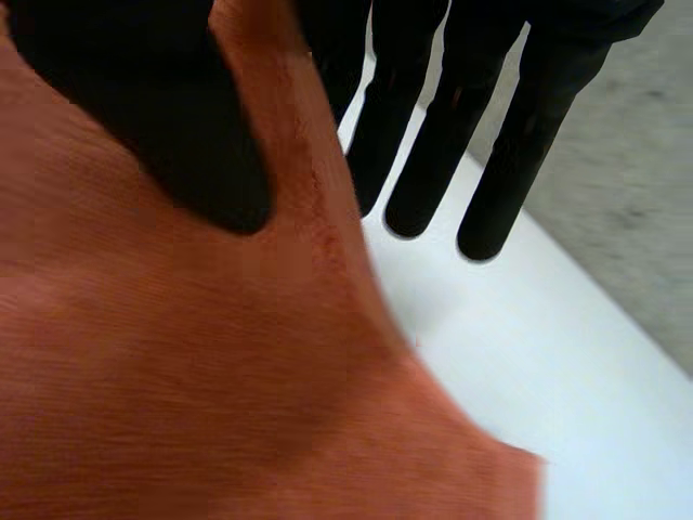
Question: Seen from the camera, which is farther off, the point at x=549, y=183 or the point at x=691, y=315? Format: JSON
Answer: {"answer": "point at x=549, y=183"}

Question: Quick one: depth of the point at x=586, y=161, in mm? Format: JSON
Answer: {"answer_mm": 461}

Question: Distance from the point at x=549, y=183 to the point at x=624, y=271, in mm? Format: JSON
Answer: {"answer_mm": 123}

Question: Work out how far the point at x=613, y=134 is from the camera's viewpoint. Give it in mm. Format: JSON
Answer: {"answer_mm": 441}

